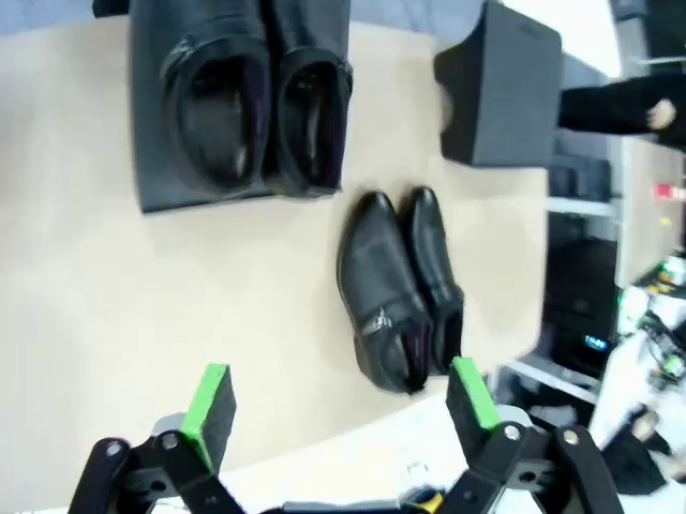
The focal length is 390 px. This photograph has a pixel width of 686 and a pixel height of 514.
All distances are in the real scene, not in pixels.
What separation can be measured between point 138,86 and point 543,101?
0.575m

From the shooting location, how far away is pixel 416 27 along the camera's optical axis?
1.328 m

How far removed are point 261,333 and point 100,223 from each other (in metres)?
0.230

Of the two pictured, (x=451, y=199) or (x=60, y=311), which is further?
(x=451, y=199)

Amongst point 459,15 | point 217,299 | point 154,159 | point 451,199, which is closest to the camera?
point 154,159

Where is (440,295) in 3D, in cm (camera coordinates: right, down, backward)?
(11.4, 2.3, -48.5)

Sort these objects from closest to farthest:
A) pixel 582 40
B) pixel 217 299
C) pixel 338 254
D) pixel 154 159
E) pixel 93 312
pixel 154 159
pixel 93 312
pixel 217 299
pixel 338 254
pixel 582 40

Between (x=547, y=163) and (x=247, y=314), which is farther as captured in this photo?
(x=547, y=163)

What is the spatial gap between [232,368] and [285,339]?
7.7 cm

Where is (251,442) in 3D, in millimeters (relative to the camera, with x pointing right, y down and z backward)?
(-134, 224, -477)

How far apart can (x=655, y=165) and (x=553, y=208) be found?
22.32 inches

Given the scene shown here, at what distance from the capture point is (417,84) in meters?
0.515

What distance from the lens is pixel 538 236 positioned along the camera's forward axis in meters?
0.719

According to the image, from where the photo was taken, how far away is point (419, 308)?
0.458m

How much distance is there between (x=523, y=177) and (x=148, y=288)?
25.56 inches

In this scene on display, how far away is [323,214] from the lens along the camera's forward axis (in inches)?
18.85

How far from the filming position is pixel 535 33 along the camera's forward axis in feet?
1.516

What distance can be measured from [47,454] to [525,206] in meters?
0.864

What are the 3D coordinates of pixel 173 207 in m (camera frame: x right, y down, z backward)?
(-0.163, -0.064, -0.327)

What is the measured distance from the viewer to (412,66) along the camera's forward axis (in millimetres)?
505

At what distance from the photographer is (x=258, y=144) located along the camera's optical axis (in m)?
0.261

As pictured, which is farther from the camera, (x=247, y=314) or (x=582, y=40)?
(x=582, y=40)

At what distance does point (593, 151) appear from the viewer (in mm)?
1957
